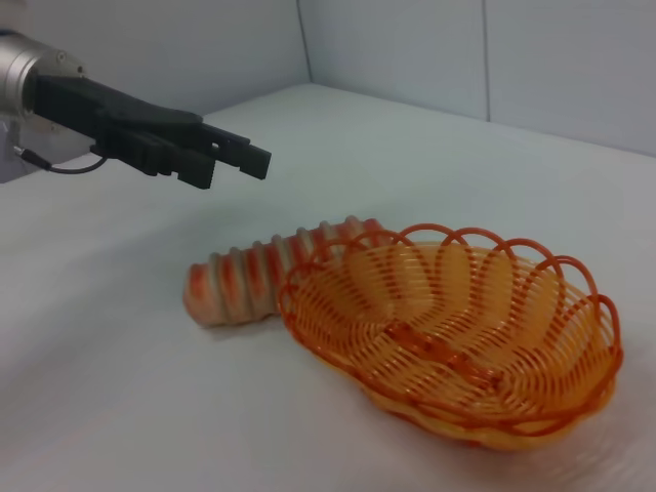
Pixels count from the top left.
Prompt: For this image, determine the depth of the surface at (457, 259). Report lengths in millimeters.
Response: about 383 mm

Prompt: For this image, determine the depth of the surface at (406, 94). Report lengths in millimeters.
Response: about 827 mm

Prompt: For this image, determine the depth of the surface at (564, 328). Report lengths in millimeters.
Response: about 326 mm

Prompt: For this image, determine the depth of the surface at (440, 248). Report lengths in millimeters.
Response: about 390 mm

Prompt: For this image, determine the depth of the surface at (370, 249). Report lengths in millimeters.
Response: about 410 mm

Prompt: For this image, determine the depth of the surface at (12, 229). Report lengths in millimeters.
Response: about 687 mm

